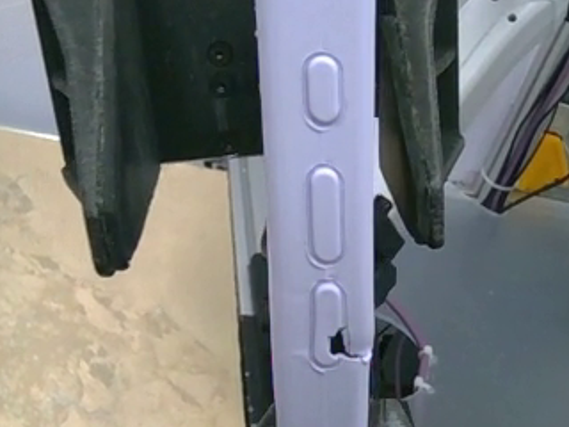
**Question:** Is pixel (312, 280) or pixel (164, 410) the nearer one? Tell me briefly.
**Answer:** pixel (312, 280)

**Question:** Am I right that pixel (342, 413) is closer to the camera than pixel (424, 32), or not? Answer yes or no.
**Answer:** Yes.

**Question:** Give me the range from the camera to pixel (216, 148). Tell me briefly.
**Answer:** Close to 21.0 cm.

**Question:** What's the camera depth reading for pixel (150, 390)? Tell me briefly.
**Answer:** 52.3 cm or so.

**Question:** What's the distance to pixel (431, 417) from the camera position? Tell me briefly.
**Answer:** The depth is 56.0 cm.

